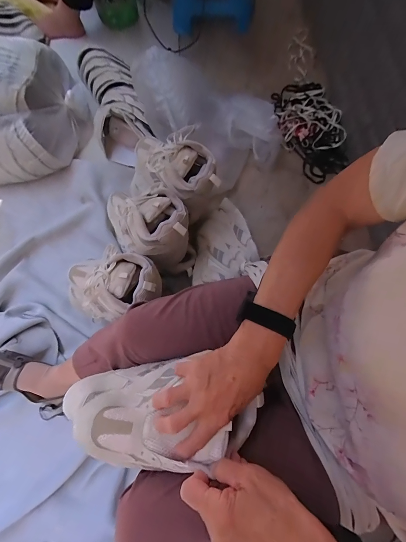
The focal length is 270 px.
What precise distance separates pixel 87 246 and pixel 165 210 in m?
0.337

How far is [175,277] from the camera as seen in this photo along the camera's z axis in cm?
76.6

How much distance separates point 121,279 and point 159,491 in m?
0.338

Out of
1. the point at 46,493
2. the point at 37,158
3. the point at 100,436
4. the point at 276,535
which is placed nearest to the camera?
the point at 276,535

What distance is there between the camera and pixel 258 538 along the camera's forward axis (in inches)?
9.12

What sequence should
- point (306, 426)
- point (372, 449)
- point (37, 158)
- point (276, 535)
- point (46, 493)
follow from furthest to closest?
point (37, 158) > point (46, 493) > point (306, 426) > point (372, 449) > point (276, 535)

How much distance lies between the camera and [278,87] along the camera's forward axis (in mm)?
1092

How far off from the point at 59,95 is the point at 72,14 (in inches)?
19.29

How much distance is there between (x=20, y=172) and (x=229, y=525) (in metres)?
0.987

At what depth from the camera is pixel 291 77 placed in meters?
1.046

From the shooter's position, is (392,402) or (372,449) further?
(372,449)

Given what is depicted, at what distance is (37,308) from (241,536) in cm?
71.3

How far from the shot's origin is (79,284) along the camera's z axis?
597mm

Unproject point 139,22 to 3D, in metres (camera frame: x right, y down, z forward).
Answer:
(-0.270, -1.066, 1.155)

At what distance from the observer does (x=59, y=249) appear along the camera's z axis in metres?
0.800

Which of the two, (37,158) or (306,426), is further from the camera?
(37,158)

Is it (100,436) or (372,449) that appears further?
(100,436)

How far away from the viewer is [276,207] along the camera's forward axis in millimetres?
891

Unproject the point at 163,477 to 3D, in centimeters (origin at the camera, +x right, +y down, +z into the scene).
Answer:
(-4.8, 24.9, 33.0)

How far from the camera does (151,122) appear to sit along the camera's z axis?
0.813 metres

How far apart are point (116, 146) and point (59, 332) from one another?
0.630 meters

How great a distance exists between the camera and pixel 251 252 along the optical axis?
70.3cm

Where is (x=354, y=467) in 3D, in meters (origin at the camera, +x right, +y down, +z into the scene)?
(0.163, 0.211, 0.288)
